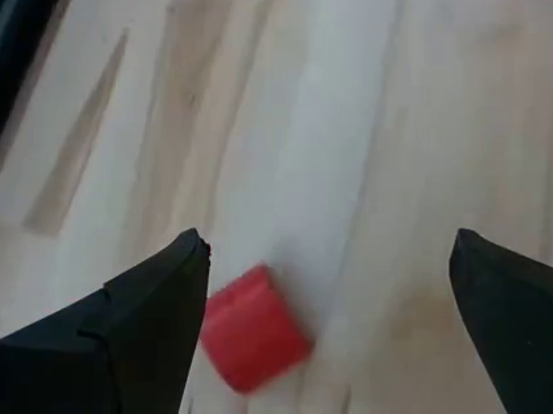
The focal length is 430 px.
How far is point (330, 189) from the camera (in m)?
0.169
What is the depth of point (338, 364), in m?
0.151
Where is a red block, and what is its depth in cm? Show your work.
Location: (255, 343)
Endpoints: (223, 289), (275, 375)
Apparent size = sqrt((275 - 223)^2 + (375 - 289)^2) = 100 px
True size: about 3.3 cm
Depth = focal length * true size / apparent size = 430 * 3.3 / 100 = 14.2 cm
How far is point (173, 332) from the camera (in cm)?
8.2
